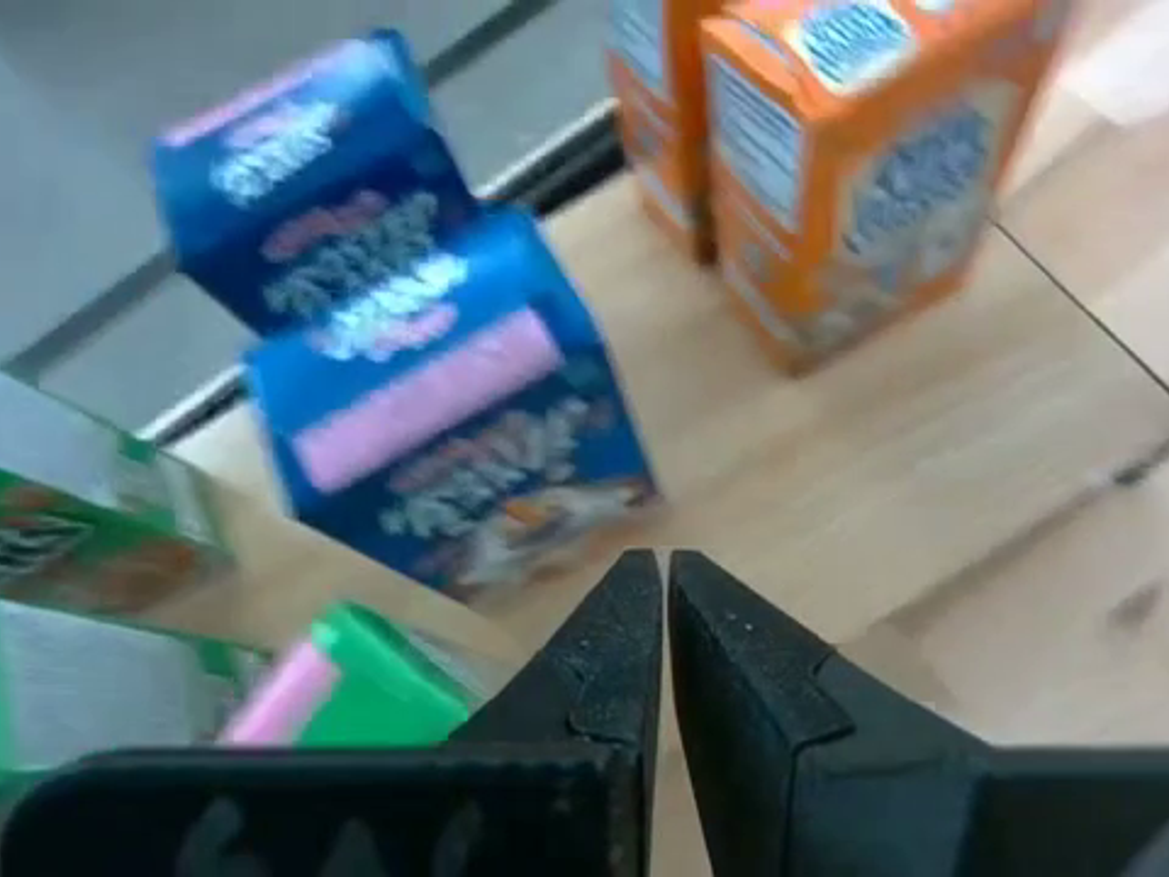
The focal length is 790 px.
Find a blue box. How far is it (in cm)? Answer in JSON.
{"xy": [310, 183], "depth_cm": 18.7}
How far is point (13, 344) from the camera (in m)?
1.567
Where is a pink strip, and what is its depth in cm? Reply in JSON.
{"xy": [512, 354], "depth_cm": 15.4}
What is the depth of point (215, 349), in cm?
146.6
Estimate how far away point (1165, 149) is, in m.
0.329
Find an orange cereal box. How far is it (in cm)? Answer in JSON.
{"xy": [868, 88], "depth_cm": 16.5}
